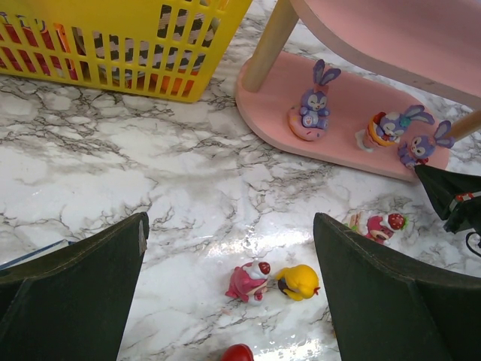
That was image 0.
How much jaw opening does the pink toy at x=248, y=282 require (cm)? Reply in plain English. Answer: 3.9 centimeters
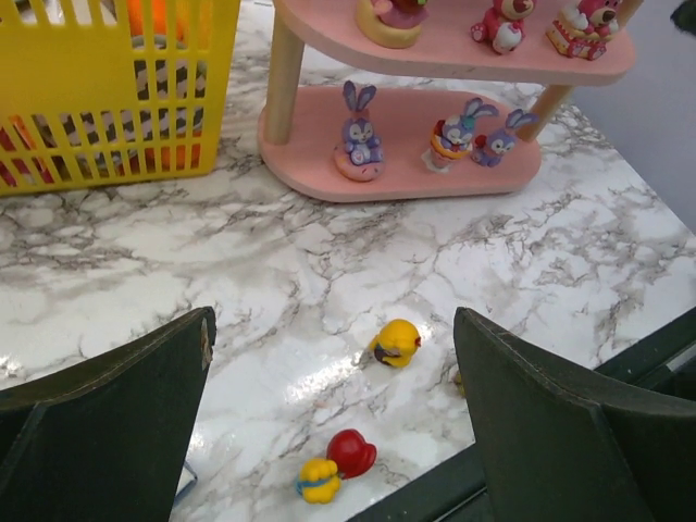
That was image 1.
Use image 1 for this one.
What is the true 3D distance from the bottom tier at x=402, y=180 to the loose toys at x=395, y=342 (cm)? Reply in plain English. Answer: Looks like 21.6 centimeters.
